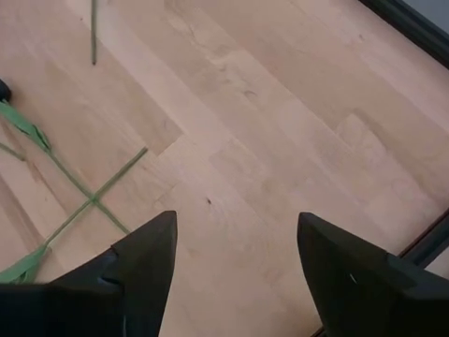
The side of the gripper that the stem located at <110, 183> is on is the left.
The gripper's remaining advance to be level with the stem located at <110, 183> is 27.9 centimetres.
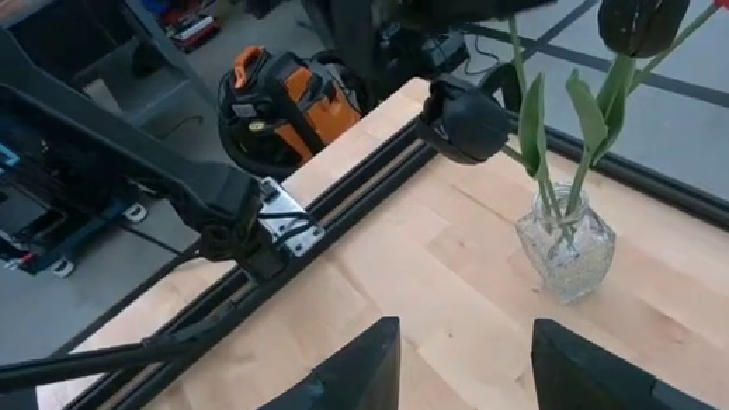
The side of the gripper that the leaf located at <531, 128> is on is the right.
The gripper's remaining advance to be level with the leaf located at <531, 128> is 15.0 centimetres.
